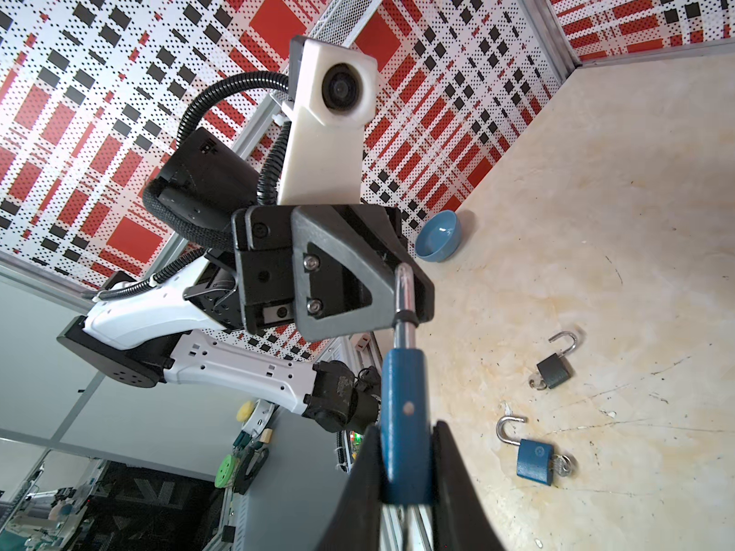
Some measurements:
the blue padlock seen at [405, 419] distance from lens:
7.7 cm.
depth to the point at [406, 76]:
63.3 cm.
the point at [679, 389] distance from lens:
26.3 cm.
